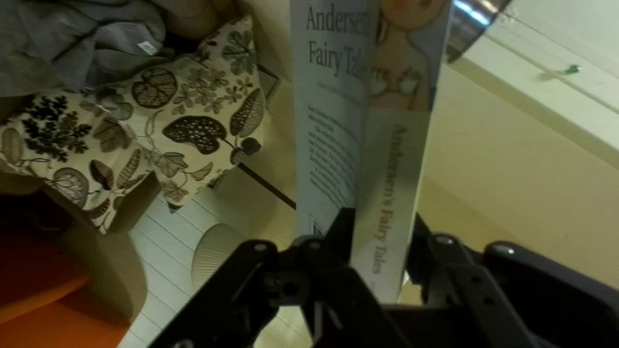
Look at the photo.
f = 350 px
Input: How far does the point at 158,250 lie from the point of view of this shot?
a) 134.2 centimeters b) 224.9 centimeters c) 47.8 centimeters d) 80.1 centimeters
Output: a
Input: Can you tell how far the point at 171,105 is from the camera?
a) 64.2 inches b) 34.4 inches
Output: b
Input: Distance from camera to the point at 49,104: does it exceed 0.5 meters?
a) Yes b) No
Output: a
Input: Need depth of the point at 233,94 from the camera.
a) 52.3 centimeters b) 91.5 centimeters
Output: b
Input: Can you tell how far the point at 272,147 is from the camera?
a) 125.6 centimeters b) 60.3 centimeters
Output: a
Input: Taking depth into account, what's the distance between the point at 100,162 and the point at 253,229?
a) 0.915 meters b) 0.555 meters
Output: b
